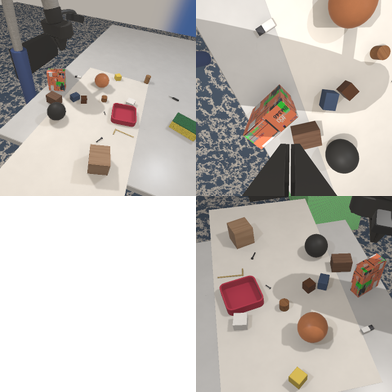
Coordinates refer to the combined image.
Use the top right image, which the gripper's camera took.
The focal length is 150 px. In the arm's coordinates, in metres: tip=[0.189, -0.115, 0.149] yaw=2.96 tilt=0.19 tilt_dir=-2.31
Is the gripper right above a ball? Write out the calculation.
Ball: pixel (351, 12)
Going straight down, the gripper lands at: (283, 106)
Error right in the image ~ 0.093 m
Error up in the image ~ 0.121 m
Image right, in the arm's axes = (cos(yaw), sin(yaw)) = (cos(2.96), sin(2.96)) = (-0.984, 0.181)
Image up, in the arm's axes = (-sin(yaw), cos(yaw)) = (-0.181, -0.984)
Move = error right * image right + error up * image up = 0.093 * (-0.984, 0.181) + 0.121 * (-0.181, -0.984) = (-0.113, -0.102) m
Goal = tip + move = (0.189, -0.115) + (-0.113, -0.102) = (0.076, -0.217) m
Distance to move = sqrt((-0.113)**2 + (-0.102)**2) = 0.152 m
Lined up (within 0.02 m)? 0.152 >= 0.02, so no
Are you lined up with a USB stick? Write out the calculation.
USB stick: pixel (265, 27)
Going straight down, the gripper lands at: (283, 106)
Error right in the image ~ -0.023 m
Error up in the image ~ 0.106 m
Image right, in the arm's axes = (cos(yaw), sin(yaw)) = (cos(2.96), sin(2.96)) = (-0.984, 0.181)
Image up, in the arm's axes = (-sin(yaw), cos(yaw)) = (-0.181, -0.984)
Move = error right * image right + error up * image up = -0.023 * (-0.984, 0.181) + 0.106 * (-0.181, -0.984) = (0.003, -0.108) m
Goal = tip + move = (0.189, -0.115) + (0.003, -0.108) = (0.192, -0.223) m
Distance to move = sqrt(0.003**2 + (-0.108)**2) = 0.108 m
Lined up (within 0.02 m)? 0.108 >= 0.02, so no
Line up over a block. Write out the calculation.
Block: pixel (329, 99)
Going straight down, the gripper lands at: (283, 106)
Error right in the image ~ 0.087 m
Error up in the image ~ -0.015 m (measured in the arm's xy plane; from this camera angle, the point appears above the landing spot)
Image right, in the arm's axes = (cos(yaw), sin(yaw)) = (cos(2.96), sin(2.96)) = (-0.984, 0.181)
Image up, in the arm's axes = (-sin(yaw), cos(yaw)) = (-0.181, -0.984)
Move = error right * image right + error up * image up = 0.087 * (-0.984, 0.181) + (-0.015) * (-0.181, -0.984) = (-0.083, 0.031) m
Goal = tip + move = (0.189, -0.115) + (-0.083, 0.031) = (0.106, -0.084) m
Distance to move = sqrt((-0.083)**2 + 0.031**2) = 0.089 m
Lined up already (within 0.02 m)? 0.089 >= 0.02, so no
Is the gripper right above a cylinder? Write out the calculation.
Cylinder: pixel (380, 52)
Going straight down, the gripper lands at: (283, 106)
Error right in the image ~ 0.175 m
Error up in the image ~ 0.070 m
Image right, in the arm's axes = (cos(yaw), sin(yaw)) = (cos(2.96), sin(2.96)) = (-0.984, 0.181)
Image up, in the arm's axes = (-sin(yaw), cos(yaw)) = (-0.181, -0.984)
Move = error right * image right + error up * image up = 0.175 * (-0.984, 0.181) + 0.070 * (-0.181, -0.984) = (-0.185, -0.037) m
Goal = tip + move = (0.189, -0.115) + (-0.185, -0.037) = (0.004, -0.152) m
Distance to move = sqrt((-0.185)**2 + (-0.037)**2) = 0.189 m
Lined up (within 0.02 m)? 0.189 >= 0.02, so no
